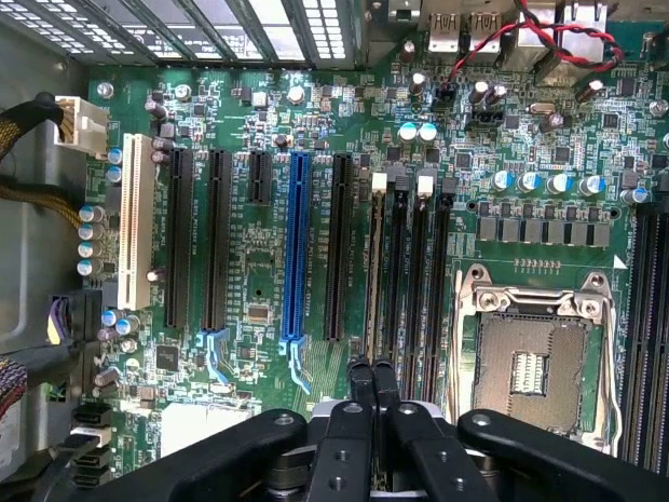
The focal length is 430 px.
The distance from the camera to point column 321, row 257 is 21.2cm.
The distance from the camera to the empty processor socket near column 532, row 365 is 20.2cm.
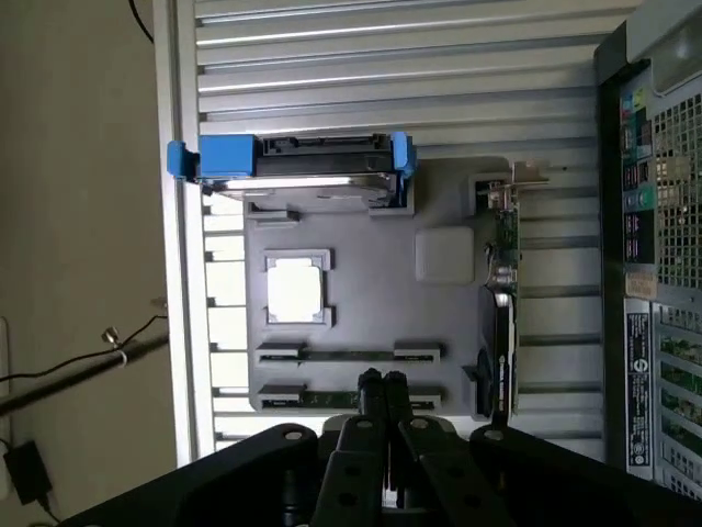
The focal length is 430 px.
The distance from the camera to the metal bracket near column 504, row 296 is 27.3cm.
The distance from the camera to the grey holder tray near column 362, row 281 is 34.8cm.
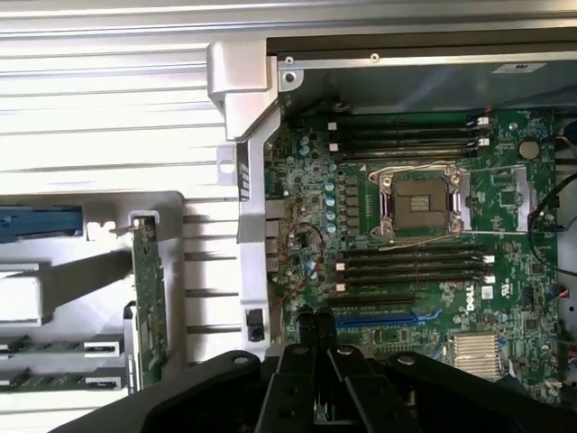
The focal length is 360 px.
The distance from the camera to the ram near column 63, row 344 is 36.0cm.
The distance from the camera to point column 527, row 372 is 36.6cm.
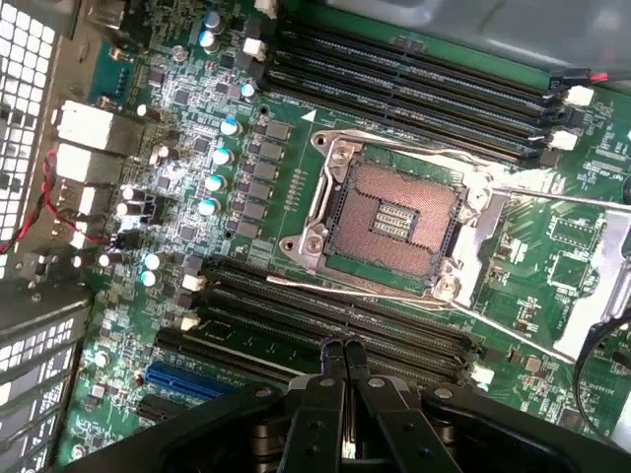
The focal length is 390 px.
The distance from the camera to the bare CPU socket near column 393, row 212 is 19.6cm.
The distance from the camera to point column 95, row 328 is 21.6cm.
